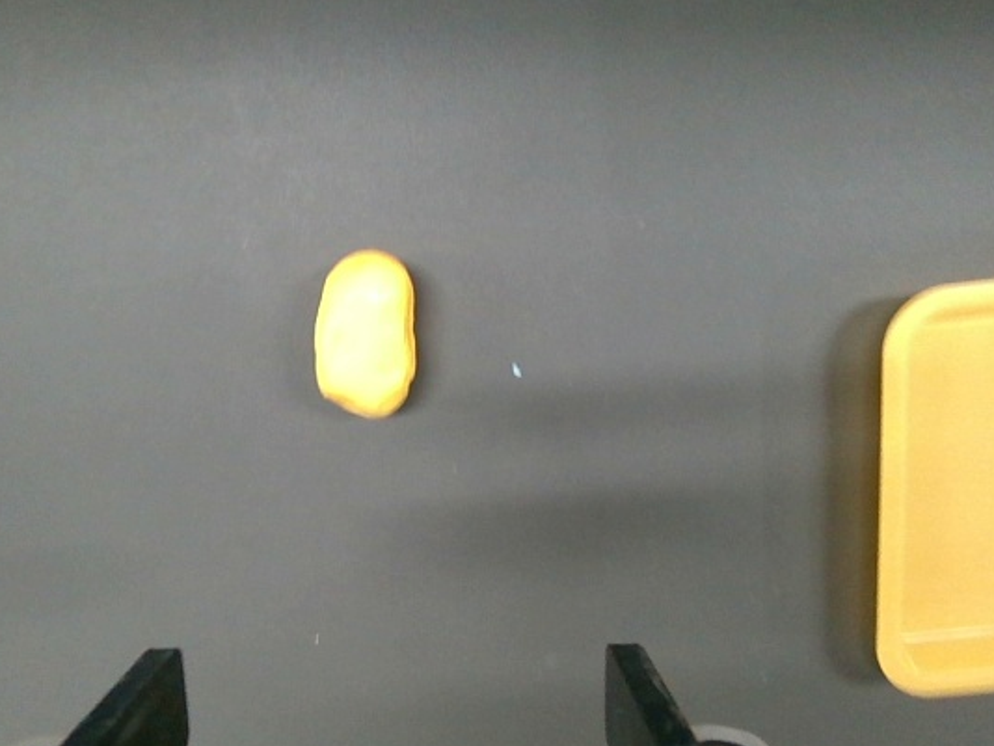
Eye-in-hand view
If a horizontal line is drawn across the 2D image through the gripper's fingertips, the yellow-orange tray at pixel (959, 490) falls above it.
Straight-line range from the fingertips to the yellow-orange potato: 10 in.
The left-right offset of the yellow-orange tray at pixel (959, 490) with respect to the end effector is 13 in to the right.
